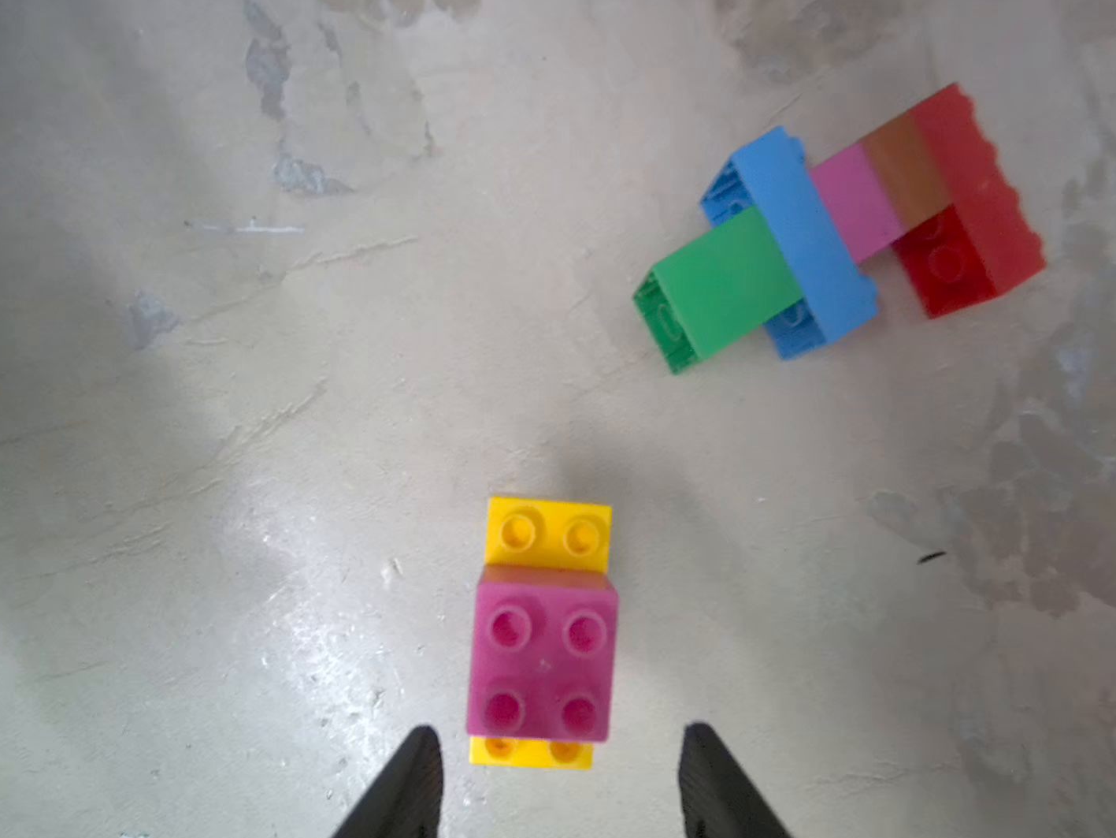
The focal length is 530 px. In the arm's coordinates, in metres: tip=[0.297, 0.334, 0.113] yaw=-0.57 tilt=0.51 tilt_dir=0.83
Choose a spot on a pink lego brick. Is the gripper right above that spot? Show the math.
Pink lego brick: at (546, 614)
Where the gripper would land: (551, 693)
Error right in the picture ≈ -0.002 m
Error up in the picture ≈ 0.018 m
Picture right, in the arm's axes = (cos(yaw), sin(yaw)) = (cos(-0.57), sin(-0.57)) = (0.842, -0.540)
Picture up, in the arm's axes = (-sin(yaw), cos(yaw)) = (0.540, 0.842)
Move = error right * picture right + error up * picture up = -0.002 * (0.842, -0.540) + 0.018 * (0.540, 0.842) = (0.008, 0.016) m
Goal = tip + move = (0.297, 0.334) + (0.008, 0.016) = (0.305, 0.350) m
Length of the move = sqrt(0.008^2 + 0.016^2) = 0.018 m
Lined up (within 0.02 m)? 0.018 < 0.02, so yes
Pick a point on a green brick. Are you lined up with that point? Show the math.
Green brick: at (724, 282)
Where the gripper would land: (551, 693)
Error right in the picture ≈ 0.055 m
Error up in the picture ≈ 0.107 m
Picture right, in the arm's axes = (cos(yaw), sin(yaw)) = (cos(-0.57), sin(-0.57)) = (0.842, -0.540)
Picture up, in the arm's axes = (-sin(yaw), cos(yaw)) = (0.540, 0.842)
Move = error right * picture right + error up * picture up = 0.055 * (0.842, -0.540) + 0.107 * (0.540, 0.842) = (0.104, 0.060) m
Goal = tip + move = (0.297, 0.334) + (0.104, 0.060) = (0.401, 0.394) m
Length of the move = sqrt(0.104^2 + 0.060^2) = 0.120 m
Lined up (within 0.02 m)? 0.120 >= 0.02, so no
